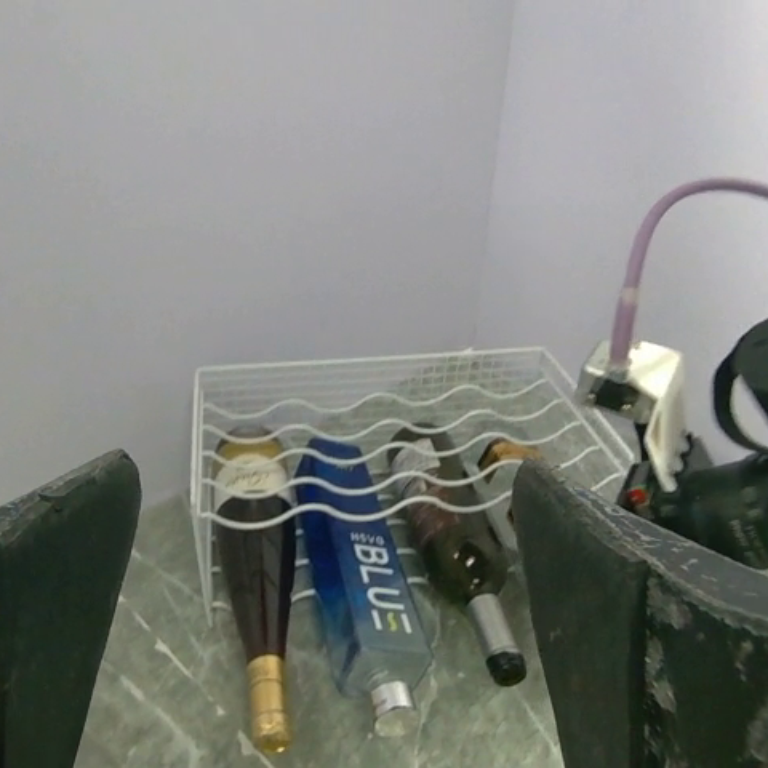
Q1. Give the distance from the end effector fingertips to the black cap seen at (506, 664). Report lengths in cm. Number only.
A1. 43.2

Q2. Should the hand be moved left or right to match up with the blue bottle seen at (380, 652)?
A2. right

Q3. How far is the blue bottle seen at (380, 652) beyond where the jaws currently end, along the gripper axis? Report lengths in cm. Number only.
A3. 8.5

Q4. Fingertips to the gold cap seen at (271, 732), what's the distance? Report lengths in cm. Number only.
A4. 39.7

